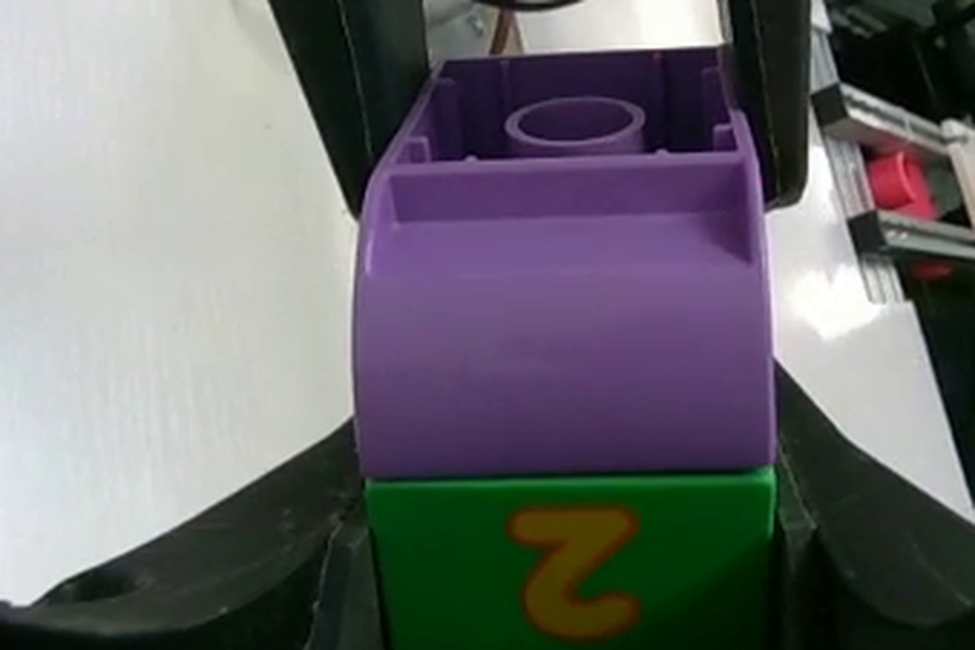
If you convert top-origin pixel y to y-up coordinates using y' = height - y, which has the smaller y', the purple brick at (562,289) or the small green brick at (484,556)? the small green brick
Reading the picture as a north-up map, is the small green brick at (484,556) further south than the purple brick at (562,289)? yes
